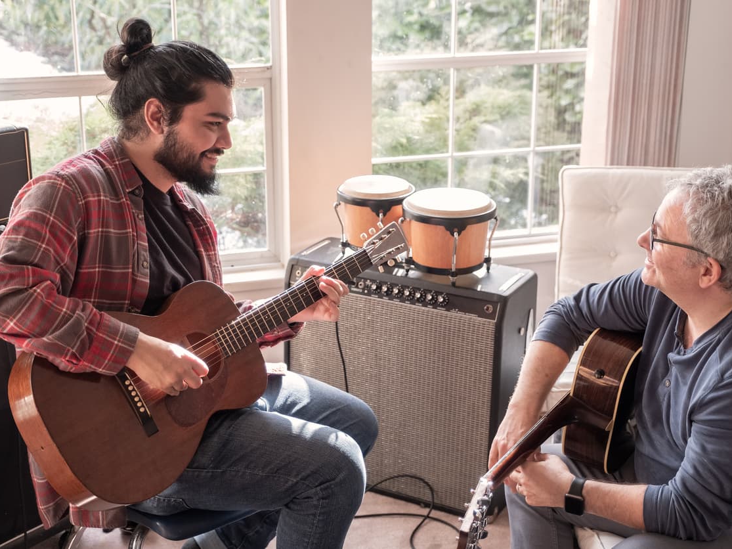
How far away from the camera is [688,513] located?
1.69 metres

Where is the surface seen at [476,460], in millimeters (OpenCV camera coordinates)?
(335, 561, 2644)

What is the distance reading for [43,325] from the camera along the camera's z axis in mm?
1663

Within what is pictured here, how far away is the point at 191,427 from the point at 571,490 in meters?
0.80

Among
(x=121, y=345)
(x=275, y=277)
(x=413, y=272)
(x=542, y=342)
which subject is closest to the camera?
(x=121, y=345)

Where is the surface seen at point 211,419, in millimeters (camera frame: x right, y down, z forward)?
(-338, 317, 1910)

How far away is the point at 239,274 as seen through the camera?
10.5 feet

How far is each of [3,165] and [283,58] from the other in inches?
43.9

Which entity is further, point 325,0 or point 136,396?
point 325,0

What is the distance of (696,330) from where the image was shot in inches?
72.5

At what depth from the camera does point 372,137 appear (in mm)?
3287

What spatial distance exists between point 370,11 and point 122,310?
1573mm

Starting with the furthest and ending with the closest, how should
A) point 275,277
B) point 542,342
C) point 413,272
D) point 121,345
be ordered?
1. point 275,277
2. point 413,272
3. point 542,342
4. point 121,345

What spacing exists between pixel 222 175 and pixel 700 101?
1.77 m

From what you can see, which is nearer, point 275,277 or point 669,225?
point 669,225

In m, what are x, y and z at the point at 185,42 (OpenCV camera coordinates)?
(-0.40, -0.52, 1.95)

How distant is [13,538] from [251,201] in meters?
1.39

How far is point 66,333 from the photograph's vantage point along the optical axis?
65.6 inches

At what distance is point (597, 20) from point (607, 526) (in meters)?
2.00

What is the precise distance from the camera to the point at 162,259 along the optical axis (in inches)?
77.1

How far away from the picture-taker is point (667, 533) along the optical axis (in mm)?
1725

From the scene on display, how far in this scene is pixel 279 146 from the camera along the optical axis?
312cm

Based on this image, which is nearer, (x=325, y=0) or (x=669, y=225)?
(x=669, y=225)
